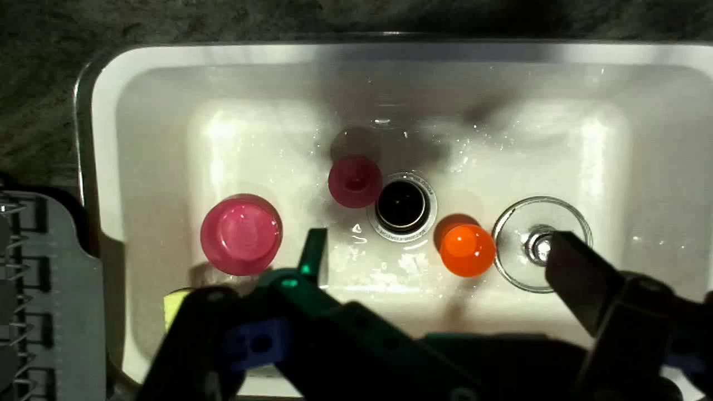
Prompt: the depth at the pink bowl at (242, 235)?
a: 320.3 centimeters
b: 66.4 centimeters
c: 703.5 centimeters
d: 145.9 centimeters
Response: b: 66.4 centimeters

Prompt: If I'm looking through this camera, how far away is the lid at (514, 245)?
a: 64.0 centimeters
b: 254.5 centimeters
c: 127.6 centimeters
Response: a: 64.0 centimeters

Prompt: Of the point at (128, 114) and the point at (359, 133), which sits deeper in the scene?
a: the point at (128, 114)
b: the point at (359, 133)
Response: b: the point at (359, 133)

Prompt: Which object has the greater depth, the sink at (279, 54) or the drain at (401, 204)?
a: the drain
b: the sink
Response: a: the drain

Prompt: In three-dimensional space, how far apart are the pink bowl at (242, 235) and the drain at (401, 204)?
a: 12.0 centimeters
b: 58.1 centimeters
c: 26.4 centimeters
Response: c: 26.4 centimeters

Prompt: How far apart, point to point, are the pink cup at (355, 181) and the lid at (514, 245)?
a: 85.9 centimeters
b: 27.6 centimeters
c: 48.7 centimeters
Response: b: 27.6 centimeters

